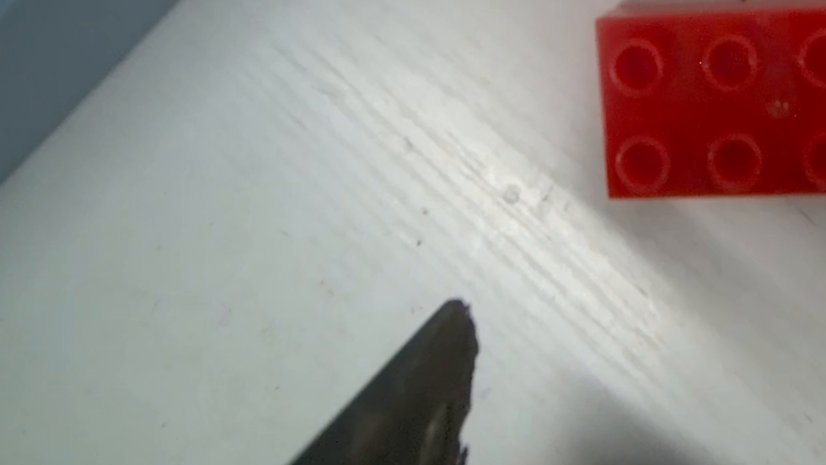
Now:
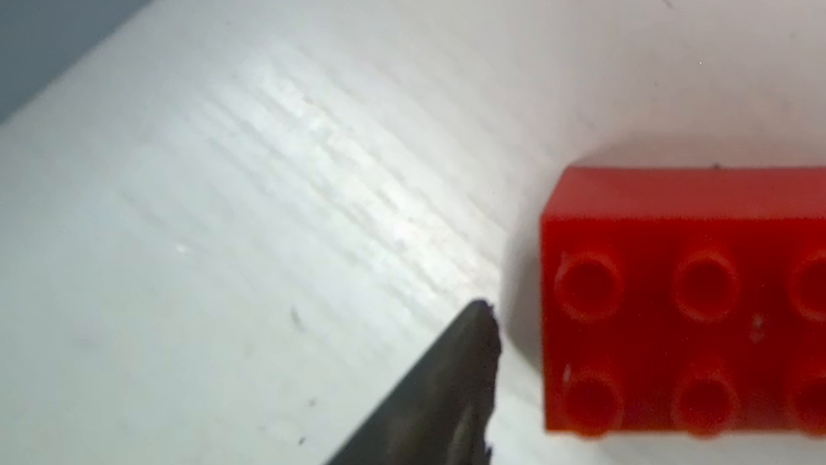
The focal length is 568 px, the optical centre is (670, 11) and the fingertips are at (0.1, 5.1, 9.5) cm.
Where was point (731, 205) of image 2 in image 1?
[751, 5]
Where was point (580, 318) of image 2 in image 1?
[631, 93]
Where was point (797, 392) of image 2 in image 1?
[811, 148]
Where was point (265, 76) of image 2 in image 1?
out of view
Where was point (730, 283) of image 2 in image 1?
[750, 58]
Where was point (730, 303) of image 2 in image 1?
[751, 74]
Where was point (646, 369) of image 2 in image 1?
[687, 139]
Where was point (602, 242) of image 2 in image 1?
[645, 32]
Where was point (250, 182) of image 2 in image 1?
[369, 32]
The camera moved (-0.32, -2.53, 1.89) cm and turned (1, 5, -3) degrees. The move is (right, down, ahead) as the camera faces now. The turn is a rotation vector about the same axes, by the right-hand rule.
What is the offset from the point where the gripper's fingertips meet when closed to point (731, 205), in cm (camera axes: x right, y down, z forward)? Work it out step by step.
Same point in image 1: (751, 5)
Lens distortion: small
With the camera's turn undone = (751, 5) rotated by (-1, -5, 3) degrees = (701, 18)
Shift in y = 18 - 205 = -187 px
Pixels from centre = 18 - 11 = 7 px
Depth = (focal length * move down - pixels from centre * move ahead) / shift = (568 * (-2.53) - 7 * 1.89) / (-187) = (-1437.04 - 13.23) / (-187) = -1450.27 / (-187) = 7.8 cm
Right of the camera ≈ 0.8 cm
Down from the camera ≈ 2.5 cm
From the fingertips = (right, down, depth) - fingertips = (0.8, 2.5, 7.8) - (0.1, 5.1, 9.5) = (0.7, -2.6, -1.7) cm
Between the fingers? no
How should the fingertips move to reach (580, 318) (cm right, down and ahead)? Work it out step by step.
Same point in image 1: (631, 93)
Lens distortion: small
With the camera's turn undone = (631, 93) rotated by (-1, -5, 3) degrees = (576, 101)
Shift in y = 101 - 318 = -217 px
Pixels from centre = 101 - 11 = 90 px
Depth = (focal length * move down - pixels from centre * move ahead) / shift = (568 * (-2.53) - 90 * 1.89) / (-217) = (-1437.04 - 170.1) / (-217) = -1607.14 / (-217) = 7.4 cm
Right of the camera ≈ -1.2 cm
Down from the camera ≈ 3.8 cm
From the fingertips = (right, down, depth) - fingertips = (-1.2, 3.8, 7.4) - (0.1, 5.1, 9.5) = (-1.3, -1.3, -2.1) cm
Between the fingers? no
